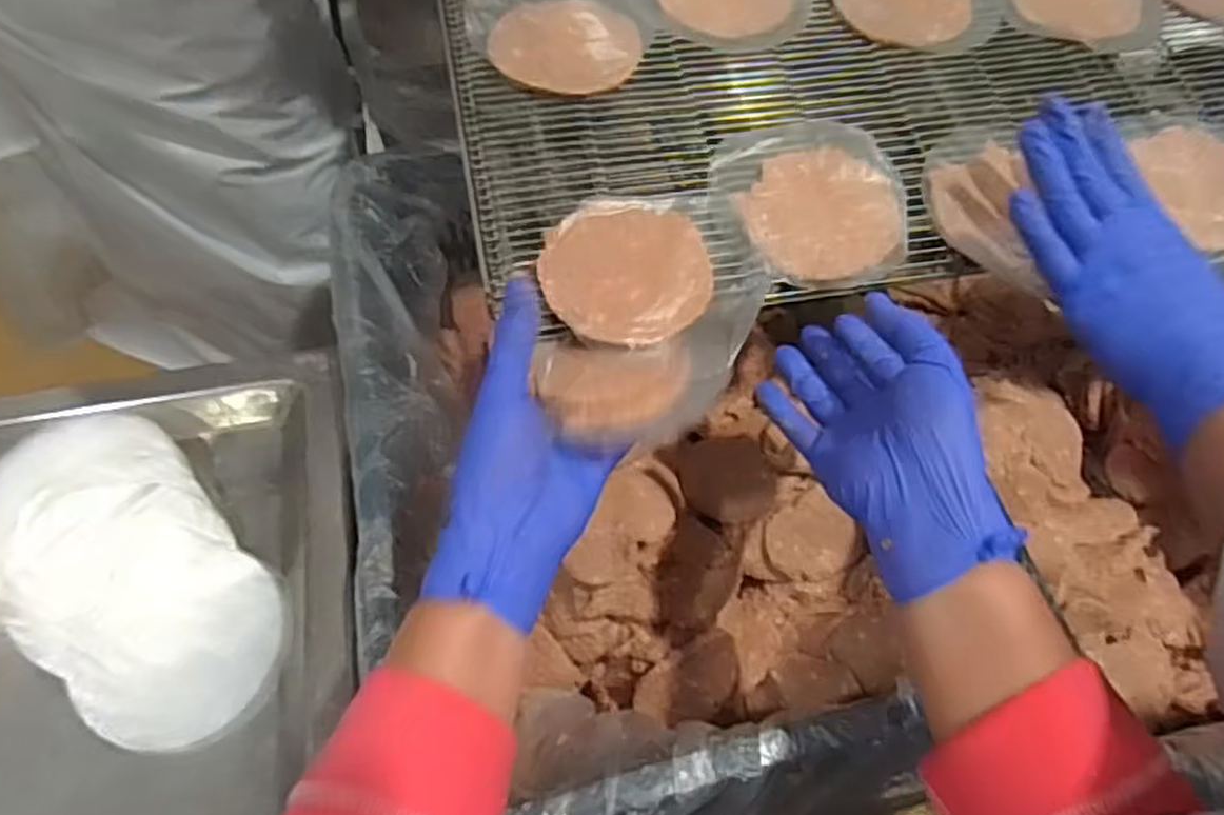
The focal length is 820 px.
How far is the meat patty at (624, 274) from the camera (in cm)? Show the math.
Edge pixels: (535, 277), (715, 278)
Physical size ~ 9.5 cm
Size in the image = sqrt((715 - 535)**2 + (278 - 277)**2) = 180 px
Distance from the camera = focal length * physical size / size in the image = 820 * 9.5 / 180 = 43.3 cm
